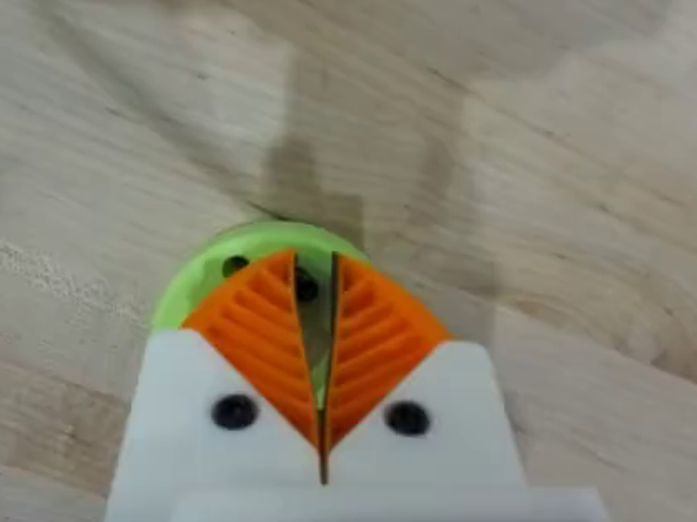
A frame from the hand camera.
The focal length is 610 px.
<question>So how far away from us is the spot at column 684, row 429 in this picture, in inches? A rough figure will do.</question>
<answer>10in</answer>
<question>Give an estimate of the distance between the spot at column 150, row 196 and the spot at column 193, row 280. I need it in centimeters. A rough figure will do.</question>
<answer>3cm</answer>
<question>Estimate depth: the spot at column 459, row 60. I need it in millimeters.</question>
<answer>212mm</answer>
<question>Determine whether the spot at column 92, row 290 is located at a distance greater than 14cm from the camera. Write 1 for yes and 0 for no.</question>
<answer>1</answer>
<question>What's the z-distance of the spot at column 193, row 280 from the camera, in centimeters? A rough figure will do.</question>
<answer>20cm</answer>
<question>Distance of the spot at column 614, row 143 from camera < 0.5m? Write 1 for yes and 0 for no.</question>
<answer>1</answer>
